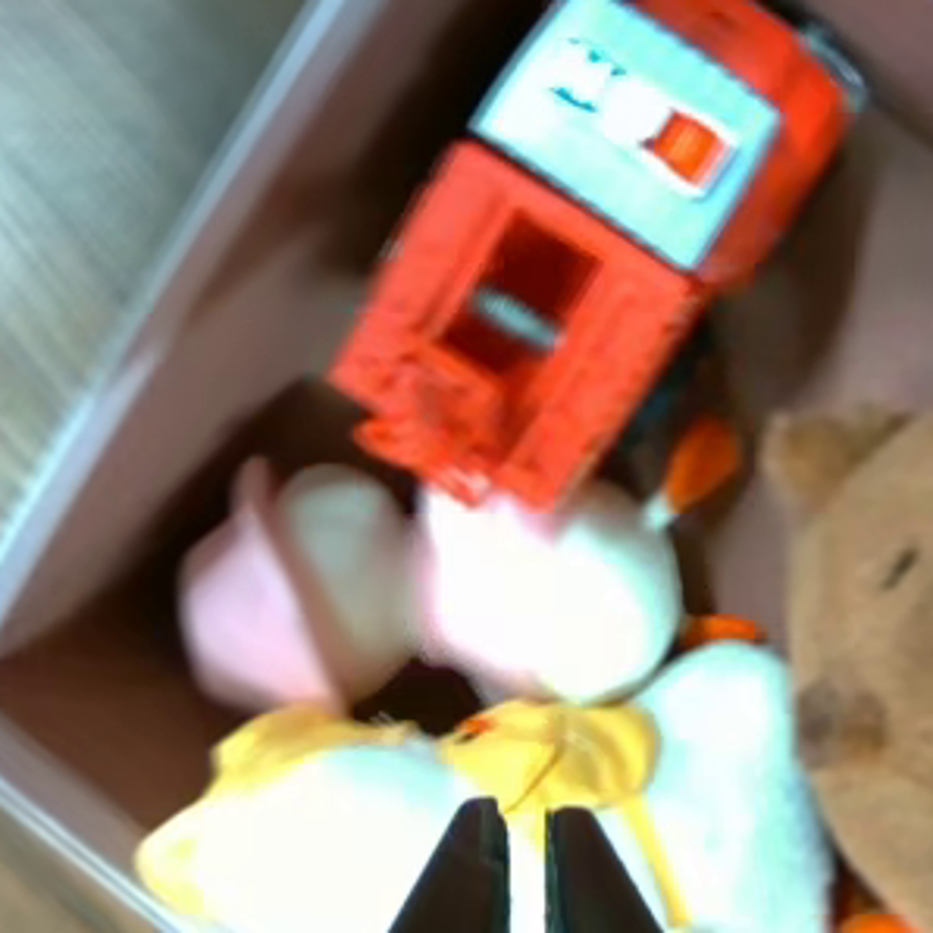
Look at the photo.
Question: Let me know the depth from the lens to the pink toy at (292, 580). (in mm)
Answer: Roughly 190 mm.

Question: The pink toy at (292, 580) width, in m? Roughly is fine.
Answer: Roughly 0.04 m.

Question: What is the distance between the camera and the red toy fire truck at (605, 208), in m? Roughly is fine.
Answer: Roughly 0.16 m.

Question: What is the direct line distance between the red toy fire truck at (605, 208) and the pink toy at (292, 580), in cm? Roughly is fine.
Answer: Roughly 9 cm.

